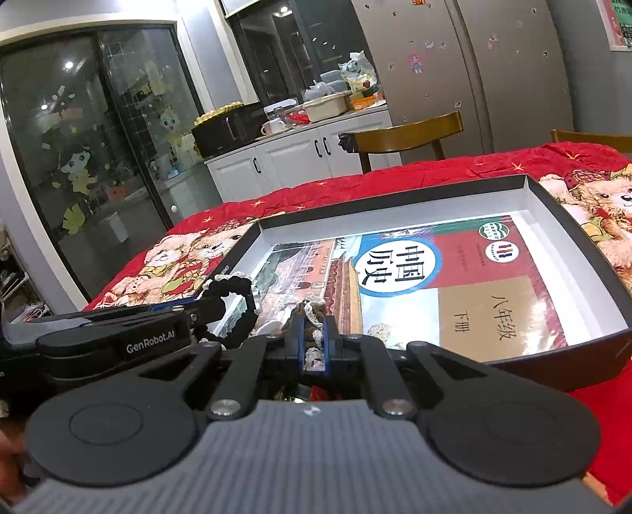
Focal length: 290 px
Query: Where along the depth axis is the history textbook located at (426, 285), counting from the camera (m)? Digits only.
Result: 0.215
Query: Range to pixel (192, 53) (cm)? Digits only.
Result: 190.1
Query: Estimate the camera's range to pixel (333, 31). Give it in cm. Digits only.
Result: 165.7
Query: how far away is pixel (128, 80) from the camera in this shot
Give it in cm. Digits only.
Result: 147.6
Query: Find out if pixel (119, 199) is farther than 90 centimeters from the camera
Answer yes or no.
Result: Yes
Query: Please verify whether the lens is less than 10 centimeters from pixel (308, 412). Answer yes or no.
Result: Yes
